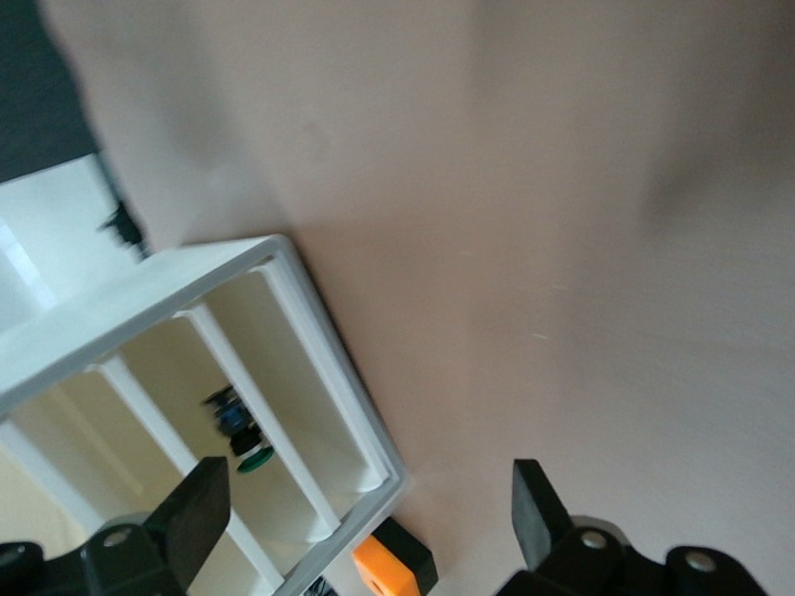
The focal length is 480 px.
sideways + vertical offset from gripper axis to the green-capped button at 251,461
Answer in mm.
You'd move 130 millimetres left and 110 millimetres down.

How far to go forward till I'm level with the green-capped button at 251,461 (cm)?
Roughly 27.4 centimetres ahead of the tips.

